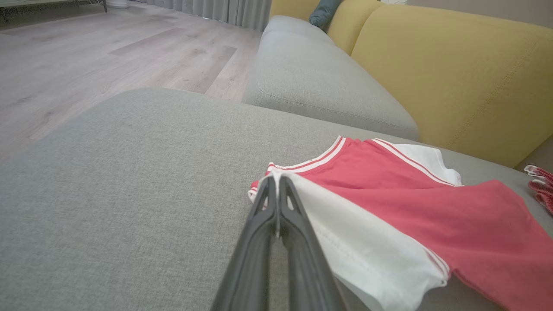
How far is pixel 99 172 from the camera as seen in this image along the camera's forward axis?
0.22 m

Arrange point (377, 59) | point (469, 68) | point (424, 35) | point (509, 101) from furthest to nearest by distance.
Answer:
point (377, 59) > point (424, 35) > point (469, 68) > point (509, 101)

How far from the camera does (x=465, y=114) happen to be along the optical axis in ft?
1.89

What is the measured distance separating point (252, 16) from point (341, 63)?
299.8cm

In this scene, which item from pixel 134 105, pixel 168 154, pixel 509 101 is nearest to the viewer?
pixel 168 154

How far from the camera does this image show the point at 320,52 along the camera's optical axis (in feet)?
3.35

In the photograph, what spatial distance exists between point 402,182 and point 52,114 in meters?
1.21

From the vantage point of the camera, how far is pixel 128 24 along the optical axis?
2001 mm

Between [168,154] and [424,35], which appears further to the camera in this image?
[424,35]

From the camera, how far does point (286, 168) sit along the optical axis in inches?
10.60

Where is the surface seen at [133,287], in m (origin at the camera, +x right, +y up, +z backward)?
(-0.105, -0.090, -0.150)

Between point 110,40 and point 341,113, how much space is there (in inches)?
75.38

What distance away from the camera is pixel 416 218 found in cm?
21.4

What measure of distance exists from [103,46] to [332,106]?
1.75m

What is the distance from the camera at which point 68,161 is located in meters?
0.22

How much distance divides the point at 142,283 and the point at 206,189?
9.8cm

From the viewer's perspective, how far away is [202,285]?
161mm

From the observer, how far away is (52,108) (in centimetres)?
82.8

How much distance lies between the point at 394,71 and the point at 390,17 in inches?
15.07

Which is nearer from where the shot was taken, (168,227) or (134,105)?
(168,227)

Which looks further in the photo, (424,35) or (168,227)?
(424,35)

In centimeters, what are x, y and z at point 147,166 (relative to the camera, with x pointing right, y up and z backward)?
(-14.4, -0.2, -23.3)

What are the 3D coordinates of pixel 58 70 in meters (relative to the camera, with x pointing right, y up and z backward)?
(-1.168, 0.509, -1.063)
